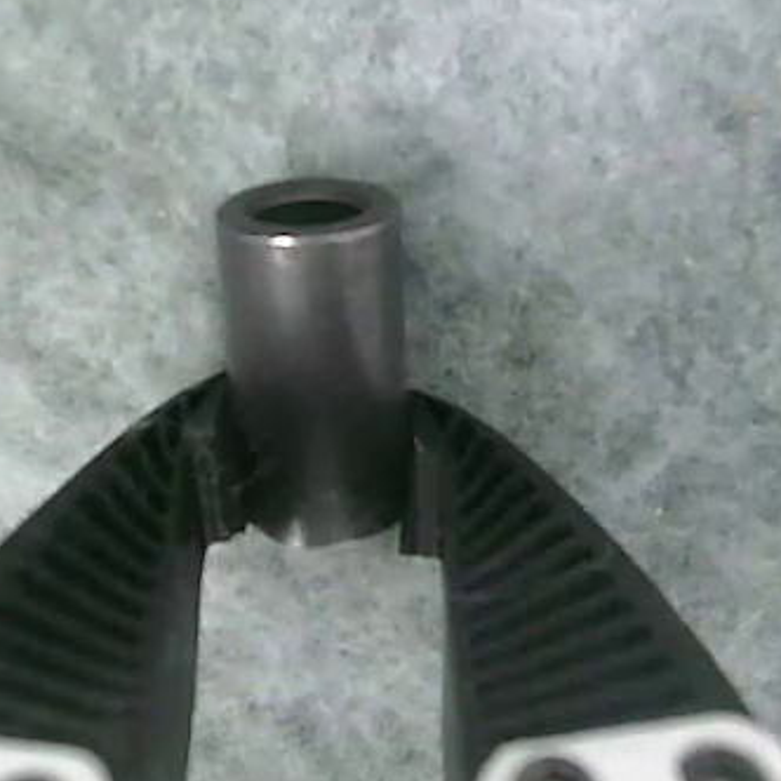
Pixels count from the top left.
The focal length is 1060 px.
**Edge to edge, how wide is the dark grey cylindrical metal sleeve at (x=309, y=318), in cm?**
1.8 cm

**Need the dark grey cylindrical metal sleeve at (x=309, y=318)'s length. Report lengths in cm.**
3.9 cm

